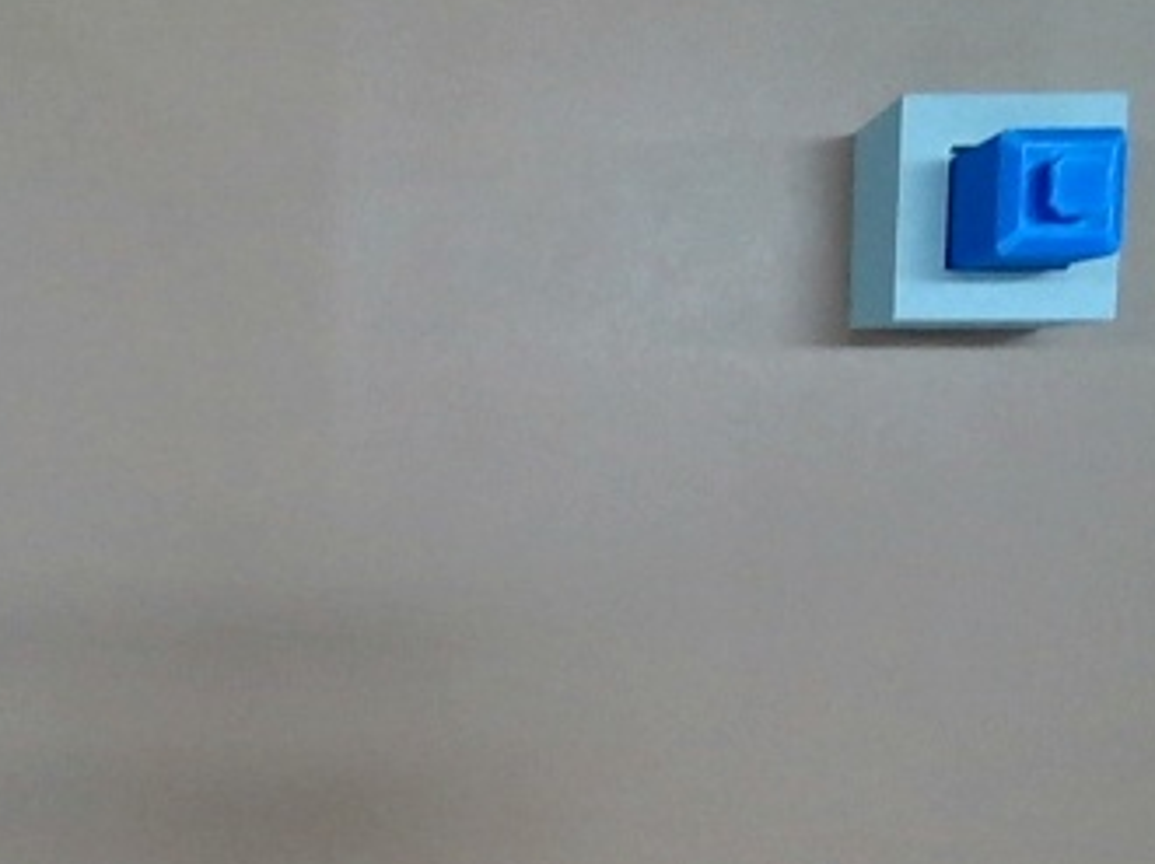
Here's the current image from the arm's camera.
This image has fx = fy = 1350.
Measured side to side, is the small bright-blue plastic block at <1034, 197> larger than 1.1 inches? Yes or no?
yes
